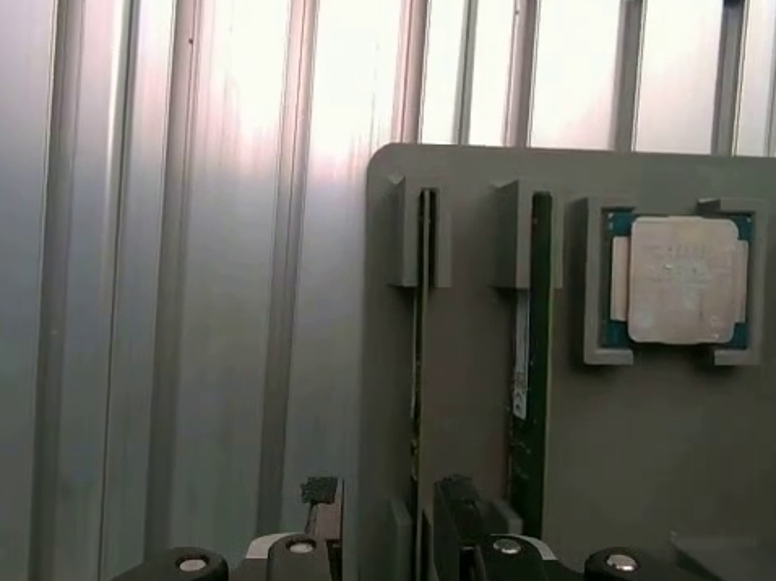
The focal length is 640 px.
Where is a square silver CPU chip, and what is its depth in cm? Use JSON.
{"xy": [685, 288], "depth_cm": 21.6}
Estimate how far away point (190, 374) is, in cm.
22.7
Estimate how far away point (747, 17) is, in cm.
23.8
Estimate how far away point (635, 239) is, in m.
0.214
